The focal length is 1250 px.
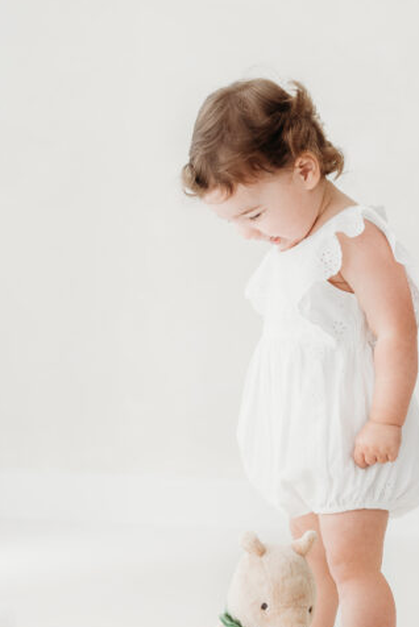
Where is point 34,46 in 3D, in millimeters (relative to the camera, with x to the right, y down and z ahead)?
(-370, -568, 2687)

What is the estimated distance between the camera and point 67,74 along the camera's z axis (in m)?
2.67

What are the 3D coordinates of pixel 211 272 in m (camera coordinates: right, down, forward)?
(0.00, -0.09, 2.60)

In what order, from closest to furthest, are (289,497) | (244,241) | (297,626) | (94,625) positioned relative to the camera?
1. (297,626)
2. (289,497)
3. (94,625)
4. (244,241)

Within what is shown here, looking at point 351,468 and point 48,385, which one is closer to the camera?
point 351,468

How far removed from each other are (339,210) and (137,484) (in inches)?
52.6

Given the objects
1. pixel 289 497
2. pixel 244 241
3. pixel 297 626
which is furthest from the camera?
pixel 244 241

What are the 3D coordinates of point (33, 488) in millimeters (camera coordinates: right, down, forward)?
(-371, 369, 2667)

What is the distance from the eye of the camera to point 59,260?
2.68 meters

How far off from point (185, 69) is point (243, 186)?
4.25 ft

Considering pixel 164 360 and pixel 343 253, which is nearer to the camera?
pixel 343 253

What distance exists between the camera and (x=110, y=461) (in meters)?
2.64

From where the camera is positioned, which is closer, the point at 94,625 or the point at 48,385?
the point at 94,625

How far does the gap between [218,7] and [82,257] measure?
1.95 feet

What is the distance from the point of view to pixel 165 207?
2623mm

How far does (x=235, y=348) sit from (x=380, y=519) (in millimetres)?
1249

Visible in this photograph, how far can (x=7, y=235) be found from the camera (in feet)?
8.88

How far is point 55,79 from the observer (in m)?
2.68

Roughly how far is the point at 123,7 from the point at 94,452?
938 mm

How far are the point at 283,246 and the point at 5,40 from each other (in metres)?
1.46

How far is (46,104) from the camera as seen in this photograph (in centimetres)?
269

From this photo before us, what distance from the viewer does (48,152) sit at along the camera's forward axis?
8.80 ft

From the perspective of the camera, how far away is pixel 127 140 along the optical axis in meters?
2.64
